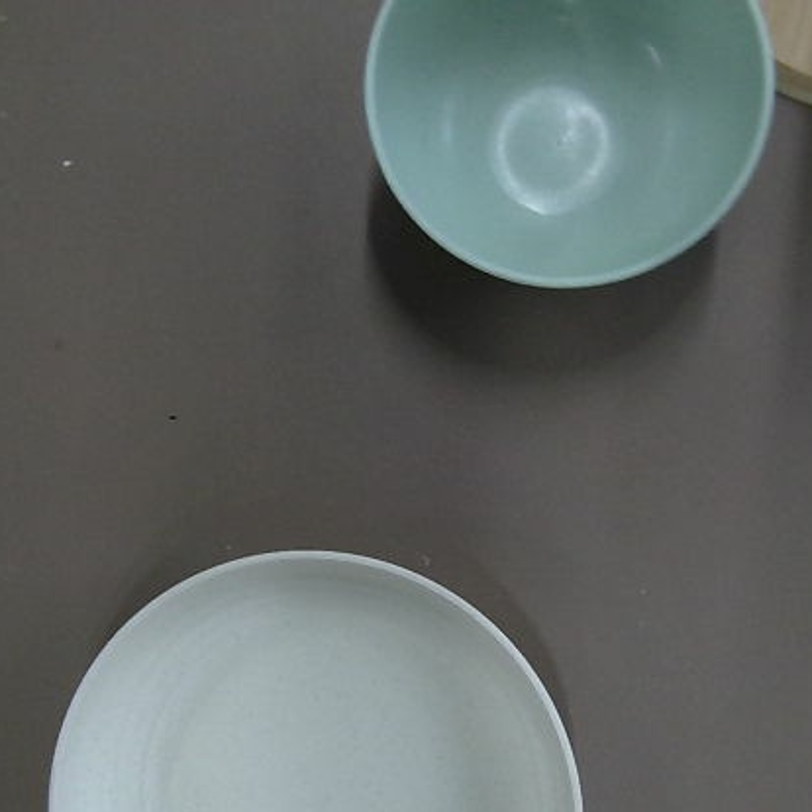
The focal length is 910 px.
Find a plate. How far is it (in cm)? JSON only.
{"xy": [310, 750], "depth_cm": 35.6}
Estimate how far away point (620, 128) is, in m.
0.346
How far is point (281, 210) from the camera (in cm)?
36.5
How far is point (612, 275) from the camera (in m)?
0.297
